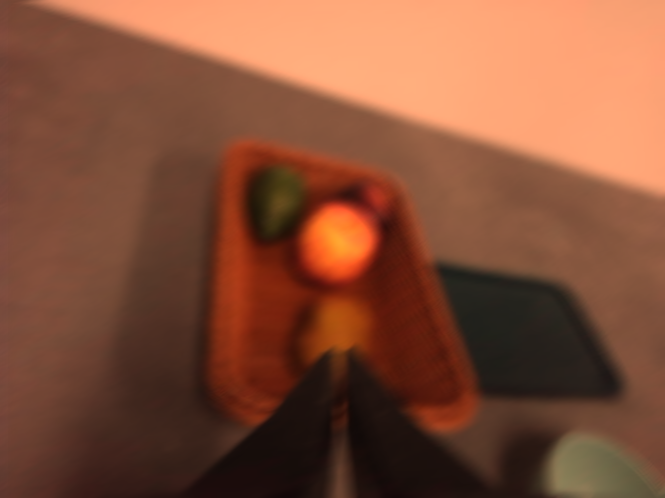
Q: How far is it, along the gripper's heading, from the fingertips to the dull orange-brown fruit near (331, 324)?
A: 20.2 centimetres
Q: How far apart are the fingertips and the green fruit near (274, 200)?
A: 31.3 centimetres
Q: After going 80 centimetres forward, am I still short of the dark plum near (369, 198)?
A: no
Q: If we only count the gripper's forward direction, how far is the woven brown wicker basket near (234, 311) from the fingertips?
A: 18.6 centimetres
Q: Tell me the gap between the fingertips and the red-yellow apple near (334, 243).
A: 27.3 centimetres
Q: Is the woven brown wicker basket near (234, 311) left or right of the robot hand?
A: left
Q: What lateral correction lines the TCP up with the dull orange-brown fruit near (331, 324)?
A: left: 0.8 centimetres
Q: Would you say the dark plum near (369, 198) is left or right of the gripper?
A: right
